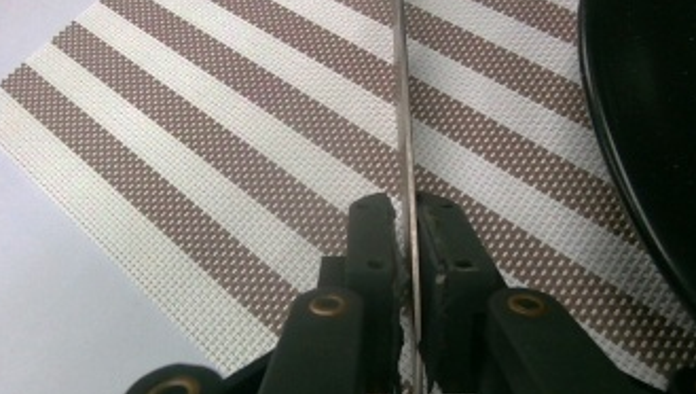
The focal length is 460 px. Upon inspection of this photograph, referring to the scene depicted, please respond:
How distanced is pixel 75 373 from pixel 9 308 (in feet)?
0.097

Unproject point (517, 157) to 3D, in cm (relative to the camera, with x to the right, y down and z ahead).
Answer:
(4.4, -1.0, 11.9)

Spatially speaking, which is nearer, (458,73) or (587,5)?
(587,5)

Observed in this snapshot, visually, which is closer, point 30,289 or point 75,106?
point 30,289

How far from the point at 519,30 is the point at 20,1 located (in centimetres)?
18.4

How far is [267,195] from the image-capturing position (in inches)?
4.98

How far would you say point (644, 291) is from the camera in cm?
10.1

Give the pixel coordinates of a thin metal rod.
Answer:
[403, 109]

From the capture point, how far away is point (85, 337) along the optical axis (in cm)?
11.8

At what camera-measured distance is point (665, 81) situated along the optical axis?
10.5 cm

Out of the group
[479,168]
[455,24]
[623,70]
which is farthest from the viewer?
[455,24]

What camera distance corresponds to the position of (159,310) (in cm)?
11.8

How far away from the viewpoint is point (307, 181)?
0.126m

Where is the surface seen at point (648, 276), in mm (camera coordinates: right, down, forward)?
(69, 18, 102)

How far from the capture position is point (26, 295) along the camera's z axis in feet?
0.414

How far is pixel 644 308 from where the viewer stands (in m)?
0.100

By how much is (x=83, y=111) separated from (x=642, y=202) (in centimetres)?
15.8

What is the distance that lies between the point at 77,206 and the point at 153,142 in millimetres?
28
